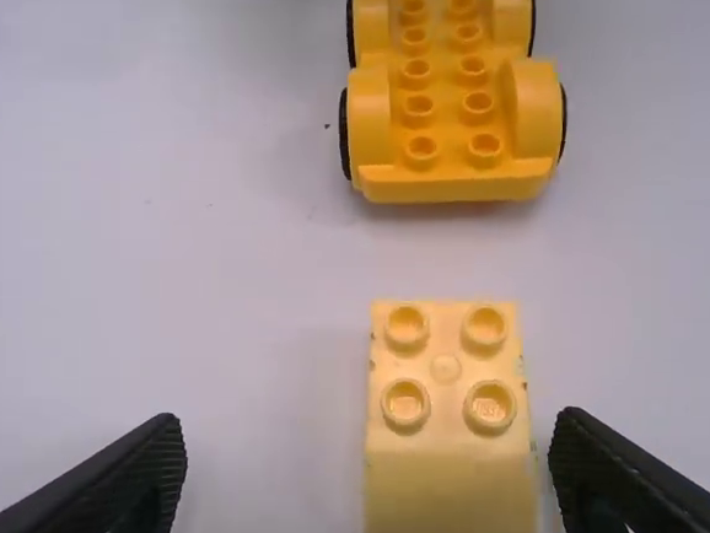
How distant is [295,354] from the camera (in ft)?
0.405

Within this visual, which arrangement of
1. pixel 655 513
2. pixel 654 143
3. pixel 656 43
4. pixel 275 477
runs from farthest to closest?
1. pixel 656 43
2. pixel 654 143
3. pixel 275 477
4. pixel 655 513

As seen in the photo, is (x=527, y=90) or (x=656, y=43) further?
(x=656, y=43)

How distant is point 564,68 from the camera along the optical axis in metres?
0.169

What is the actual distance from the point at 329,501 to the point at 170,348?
0.057 m

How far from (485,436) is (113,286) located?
0.110 m

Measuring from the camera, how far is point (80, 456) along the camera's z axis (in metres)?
0.115

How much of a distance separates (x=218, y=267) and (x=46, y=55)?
0.460 feet

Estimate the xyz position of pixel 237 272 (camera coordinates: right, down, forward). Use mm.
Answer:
(-33, 2, 138)

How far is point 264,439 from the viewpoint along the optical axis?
0.114m

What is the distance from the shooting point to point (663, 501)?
0.196 feet

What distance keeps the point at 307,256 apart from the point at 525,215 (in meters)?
0.064

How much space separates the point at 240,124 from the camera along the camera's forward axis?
16.9cm

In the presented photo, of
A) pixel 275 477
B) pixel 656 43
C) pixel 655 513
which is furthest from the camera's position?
pixel 656 43

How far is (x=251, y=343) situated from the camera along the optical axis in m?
0.126

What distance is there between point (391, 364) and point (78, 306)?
9.4 centimetres

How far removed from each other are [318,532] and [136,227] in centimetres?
10.3

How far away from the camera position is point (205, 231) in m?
0.146

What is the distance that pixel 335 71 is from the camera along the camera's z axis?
17.9 cm

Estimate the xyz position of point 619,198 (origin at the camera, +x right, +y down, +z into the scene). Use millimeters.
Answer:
(78, -20, 139)

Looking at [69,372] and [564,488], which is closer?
[564,488]

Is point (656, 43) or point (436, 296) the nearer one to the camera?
point (436, 296)

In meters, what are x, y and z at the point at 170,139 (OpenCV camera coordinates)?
(-0.065, -0.045, 0.169)
